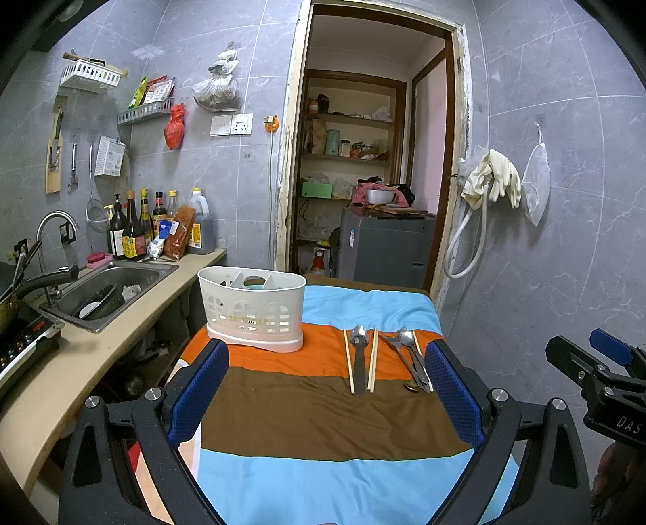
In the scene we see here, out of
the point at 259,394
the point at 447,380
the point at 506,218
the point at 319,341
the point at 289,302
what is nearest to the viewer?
the point at 447,380

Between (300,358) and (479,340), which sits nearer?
(300,358)

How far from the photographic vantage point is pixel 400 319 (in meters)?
0.550

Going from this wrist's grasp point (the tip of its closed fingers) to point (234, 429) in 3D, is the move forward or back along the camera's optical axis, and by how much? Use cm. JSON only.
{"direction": "forward", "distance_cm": 12.3}

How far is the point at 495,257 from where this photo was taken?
799 mm

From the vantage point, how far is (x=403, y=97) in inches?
67.73

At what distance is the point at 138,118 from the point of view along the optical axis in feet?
2.094

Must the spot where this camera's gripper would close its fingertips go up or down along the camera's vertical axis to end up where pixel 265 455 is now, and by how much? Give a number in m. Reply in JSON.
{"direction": "down", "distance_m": 0.176}

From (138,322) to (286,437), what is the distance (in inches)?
15.99

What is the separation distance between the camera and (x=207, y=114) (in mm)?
752

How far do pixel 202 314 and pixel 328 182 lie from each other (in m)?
1.558

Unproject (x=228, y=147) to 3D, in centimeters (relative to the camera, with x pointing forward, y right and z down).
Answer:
(81.1, -36.5, -47.8)

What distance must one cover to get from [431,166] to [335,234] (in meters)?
0.882

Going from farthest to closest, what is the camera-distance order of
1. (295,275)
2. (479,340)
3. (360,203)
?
(360,203) → (479,340) → (295,275)

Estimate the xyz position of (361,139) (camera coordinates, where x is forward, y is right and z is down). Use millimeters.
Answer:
(2009, 339, -1211)

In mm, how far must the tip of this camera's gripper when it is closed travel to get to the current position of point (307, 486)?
200

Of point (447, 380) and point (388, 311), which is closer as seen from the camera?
point (447, 380)

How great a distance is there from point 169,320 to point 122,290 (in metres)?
0.251

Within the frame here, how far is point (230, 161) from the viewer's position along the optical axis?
2.731 ft

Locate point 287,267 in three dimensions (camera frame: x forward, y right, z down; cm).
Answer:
(103.8, -15.4, -2.4)

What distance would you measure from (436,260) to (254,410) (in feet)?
3.295

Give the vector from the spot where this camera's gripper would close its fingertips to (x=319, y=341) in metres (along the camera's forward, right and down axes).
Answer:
(0.326, -0.009, 0.096)

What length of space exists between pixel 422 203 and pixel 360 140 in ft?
2.856

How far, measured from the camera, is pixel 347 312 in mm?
559

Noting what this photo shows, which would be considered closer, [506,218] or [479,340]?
[506,218]

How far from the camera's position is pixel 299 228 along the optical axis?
86.90 inches

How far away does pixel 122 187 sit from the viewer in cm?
76.3
